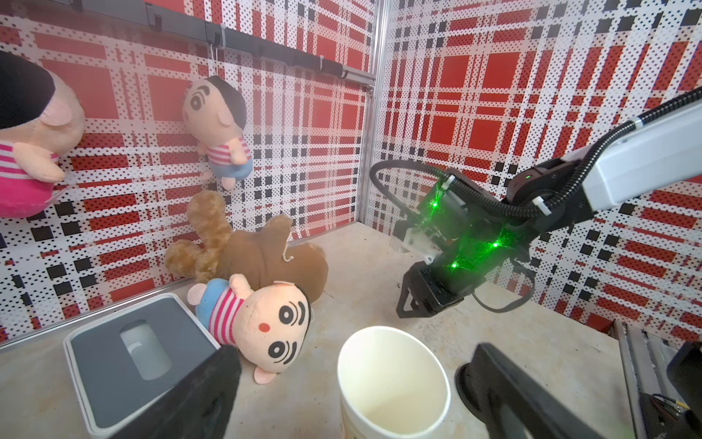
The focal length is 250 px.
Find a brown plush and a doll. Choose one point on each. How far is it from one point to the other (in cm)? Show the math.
Brown plush: at (249, 253), depth ≈ 43.0 cm
Doll: at (213, 105), depth ≈ 41.4 cm
Difference across the image ≈ 24.1 cm
Depth difference = 43.0 − 41.4 = 1.6 cm
Total distance = √(difference across the image² + depth difference²) = √(24.1² + 1.6²) = 24.2 cm
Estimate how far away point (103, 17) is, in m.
0.366
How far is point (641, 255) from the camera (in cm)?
50.5
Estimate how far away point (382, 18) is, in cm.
77.0
